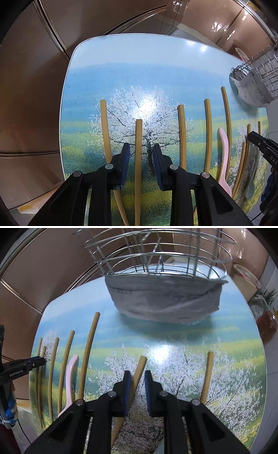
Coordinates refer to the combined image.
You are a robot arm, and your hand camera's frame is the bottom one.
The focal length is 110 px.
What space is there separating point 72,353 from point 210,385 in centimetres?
21.8

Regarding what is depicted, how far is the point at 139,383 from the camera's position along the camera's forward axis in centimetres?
12.6

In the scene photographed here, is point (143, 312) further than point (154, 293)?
Yes

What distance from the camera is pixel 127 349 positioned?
0.472 ft

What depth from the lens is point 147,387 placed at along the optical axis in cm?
9.3

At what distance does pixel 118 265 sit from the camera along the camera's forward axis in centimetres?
43.2

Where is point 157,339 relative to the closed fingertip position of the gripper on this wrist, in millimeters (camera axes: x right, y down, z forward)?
(26, -44, 9)

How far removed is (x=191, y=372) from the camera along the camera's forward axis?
0.378 feet

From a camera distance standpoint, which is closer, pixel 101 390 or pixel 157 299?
pixel 157 299

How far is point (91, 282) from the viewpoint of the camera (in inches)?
8.83

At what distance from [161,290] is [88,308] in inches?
6.52

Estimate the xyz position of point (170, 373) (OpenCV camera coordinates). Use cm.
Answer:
(4.0, 3.5, 12.1)

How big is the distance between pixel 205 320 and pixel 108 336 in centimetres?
14.7

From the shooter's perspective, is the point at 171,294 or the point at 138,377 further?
the point at 138,377

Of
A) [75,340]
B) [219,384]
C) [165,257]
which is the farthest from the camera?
[165,257]

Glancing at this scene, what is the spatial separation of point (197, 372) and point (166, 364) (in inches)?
1.58

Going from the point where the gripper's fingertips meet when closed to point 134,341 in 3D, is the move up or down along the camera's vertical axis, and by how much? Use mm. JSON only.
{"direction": "up", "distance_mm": 41}

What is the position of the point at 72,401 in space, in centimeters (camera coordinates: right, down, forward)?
(-11.0, 9.5, 13.7)

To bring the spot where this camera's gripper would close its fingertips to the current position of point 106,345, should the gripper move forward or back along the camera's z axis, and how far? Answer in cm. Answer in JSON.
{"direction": "forward", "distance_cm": 2.5}

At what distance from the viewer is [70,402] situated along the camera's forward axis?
0.416 ft

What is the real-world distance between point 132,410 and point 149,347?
86 mm

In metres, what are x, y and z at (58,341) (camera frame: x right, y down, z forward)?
(-0.172, -0.009, 0.186)

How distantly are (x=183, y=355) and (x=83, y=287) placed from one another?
283 millimetres

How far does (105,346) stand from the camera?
0.505 ft

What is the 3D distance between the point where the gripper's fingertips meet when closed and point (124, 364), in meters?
0.023

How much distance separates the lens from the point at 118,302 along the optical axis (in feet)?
0.376

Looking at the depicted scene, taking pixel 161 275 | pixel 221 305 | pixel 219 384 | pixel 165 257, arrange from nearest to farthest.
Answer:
pixel 161 275 < pixel 219 384 < pixel 221 305 < pixel 165 257
